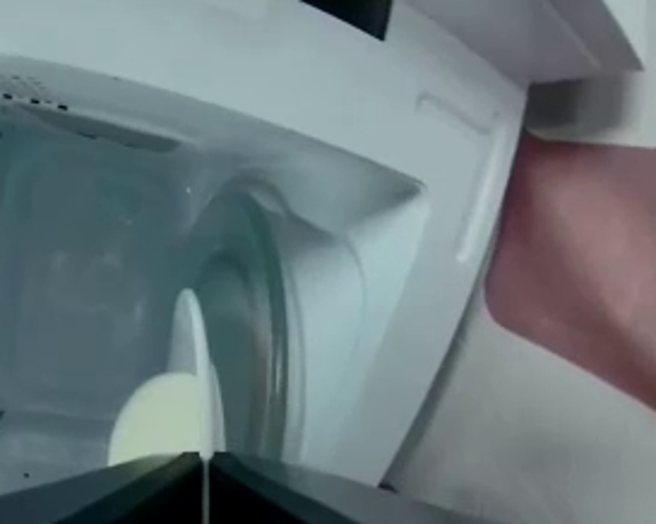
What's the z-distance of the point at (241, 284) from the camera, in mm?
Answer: 183 millimeters.
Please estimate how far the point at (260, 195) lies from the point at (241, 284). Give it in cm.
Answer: 4.7 centimeters.
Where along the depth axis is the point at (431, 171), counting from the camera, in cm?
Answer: 8.8 centimeters.
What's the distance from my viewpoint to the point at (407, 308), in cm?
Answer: 9.7 centimeters.
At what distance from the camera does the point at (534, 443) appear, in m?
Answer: 0.099 meters.
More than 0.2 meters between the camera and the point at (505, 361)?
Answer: No.
